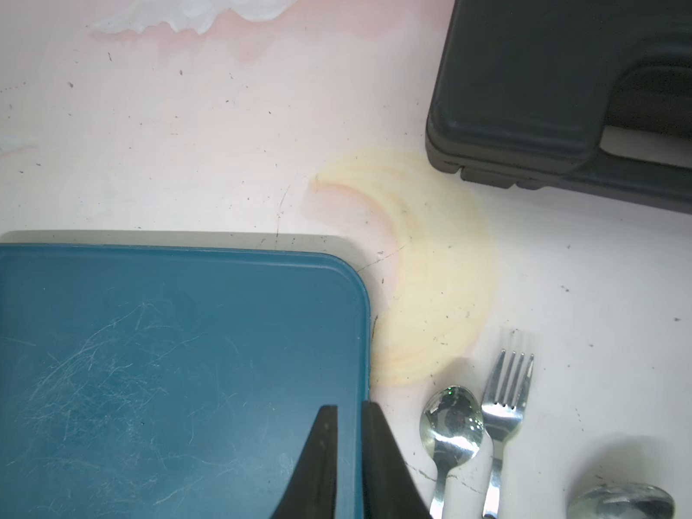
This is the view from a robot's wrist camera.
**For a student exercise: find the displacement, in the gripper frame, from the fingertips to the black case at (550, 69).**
0.086 m to the right, 0.099 m up, 0.082 m forward

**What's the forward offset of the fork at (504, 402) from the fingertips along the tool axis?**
About 0.059 m

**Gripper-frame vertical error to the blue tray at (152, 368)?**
0.091 m down

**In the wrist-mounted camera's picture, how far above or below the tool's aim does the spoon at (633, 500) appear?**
0.080 m down

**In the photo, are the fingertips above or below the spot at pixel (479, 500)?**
Above

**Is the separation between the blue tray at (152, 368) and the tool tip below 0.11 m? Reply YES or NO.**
NO

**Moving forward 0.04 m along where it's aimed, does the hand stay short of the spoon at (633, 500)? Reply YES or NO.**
NO

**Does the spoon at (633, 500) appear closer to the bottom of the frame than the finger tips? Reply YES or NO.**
YES

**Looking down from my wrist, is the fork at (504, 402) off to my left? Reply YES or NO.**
NO

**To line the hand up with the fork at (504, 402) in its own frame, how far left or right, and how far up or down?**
0.095 m to the right, 0.065 m down

